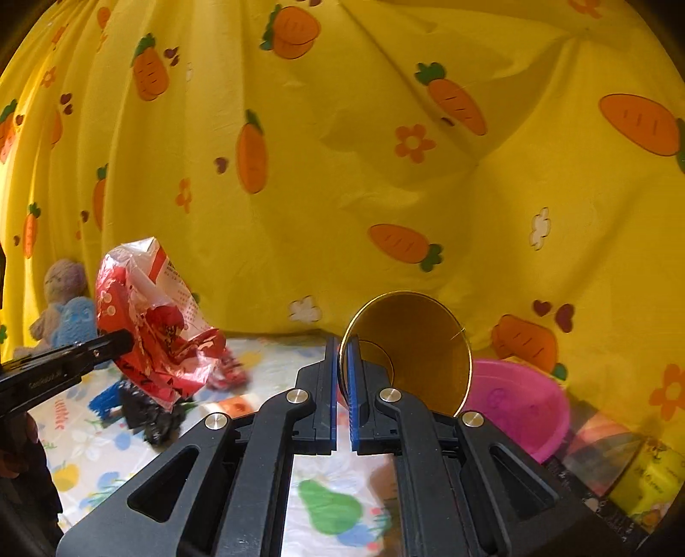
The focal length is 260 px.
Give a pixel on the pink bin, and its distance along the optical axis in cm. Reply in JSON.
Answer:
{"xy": [514, 407], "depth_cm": 30.0}

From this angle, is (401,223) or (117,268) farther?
(401,223)

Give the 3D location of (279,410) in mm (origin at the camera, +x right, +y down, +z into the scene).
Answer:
(-18, 39, 71)

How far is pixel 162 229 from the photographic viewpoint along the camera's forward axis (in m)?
0.52

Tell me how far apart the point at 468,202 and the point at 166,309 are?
57.1 centimetres

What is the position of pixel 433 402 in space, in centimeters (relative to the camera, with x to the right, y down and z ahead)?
(5.1, 6.7, 12.7)

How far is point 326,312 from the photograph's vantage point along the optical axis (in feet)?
1.73

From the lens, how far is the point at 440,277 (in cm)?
58.1

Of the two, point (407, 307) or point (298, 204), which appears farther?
point (298, 204)

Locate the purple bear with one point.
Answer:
[60,283]

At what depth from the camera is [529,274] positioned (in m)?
0.37

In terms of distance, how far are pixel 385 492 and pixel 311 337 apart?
40.8cm

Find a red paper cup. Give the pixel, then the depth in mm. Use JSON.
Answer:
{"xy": [411, 347], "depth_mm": 148}

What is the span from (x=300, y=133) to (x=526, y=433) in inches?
27.37

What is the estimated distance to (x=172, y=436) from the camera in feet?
0.93

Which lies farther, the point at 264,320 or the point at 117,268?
the point at 264,320

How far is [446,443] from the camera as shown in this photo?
2.50 inches

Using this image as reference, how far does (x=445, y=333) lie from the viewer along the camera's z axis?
5.34 inches

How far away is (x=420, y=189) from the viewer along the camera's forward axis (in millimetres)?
521

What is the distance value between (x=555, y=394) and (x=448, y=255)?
391mm
